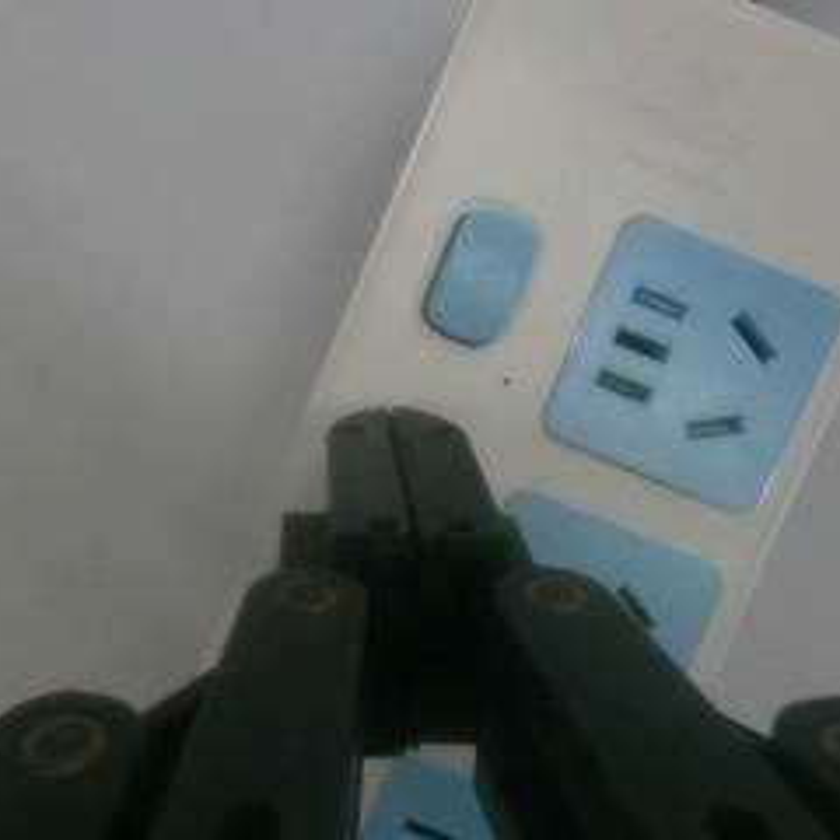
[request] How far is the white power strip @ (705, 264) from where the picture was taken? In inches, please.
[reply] 4.3 inches
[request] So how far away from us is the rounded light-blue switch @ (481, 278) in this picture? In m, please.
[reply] 0.108 meters
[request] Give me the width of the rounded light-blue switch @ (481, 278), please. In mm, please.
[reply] 12 millimeters
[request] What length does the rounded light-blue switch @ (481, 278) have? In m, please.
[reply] 0.020 meters
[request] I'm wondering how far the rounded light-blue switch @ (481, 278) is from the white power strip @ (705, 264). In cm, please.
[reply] 3.2 centimeters
